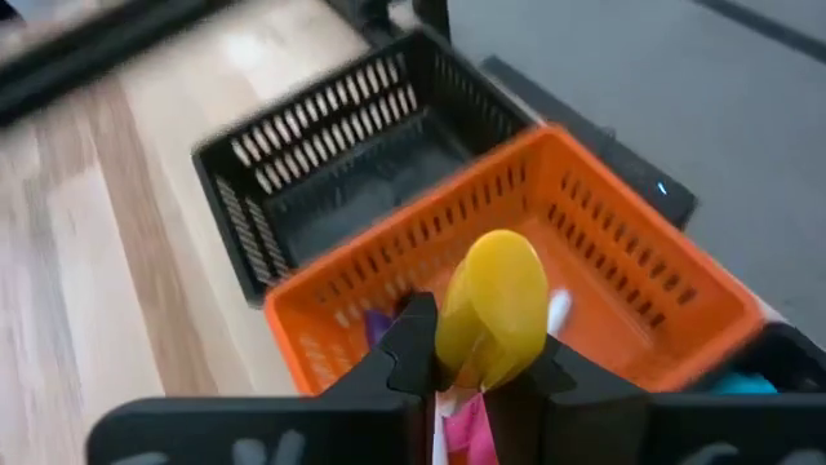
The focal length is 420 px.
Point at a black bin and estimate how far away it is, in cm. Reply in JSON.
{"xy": [323, 163], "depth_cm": 27.2}
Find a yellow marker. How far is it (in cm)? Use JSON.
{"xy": [492, 330], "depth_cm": 6.4}
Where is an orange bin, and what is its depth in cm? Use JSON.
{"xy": [664, 311], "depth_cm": 17.8}
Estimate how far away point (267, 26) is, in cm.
36.7
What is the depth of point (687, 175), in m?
1.14
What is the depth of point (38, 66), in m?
0.38
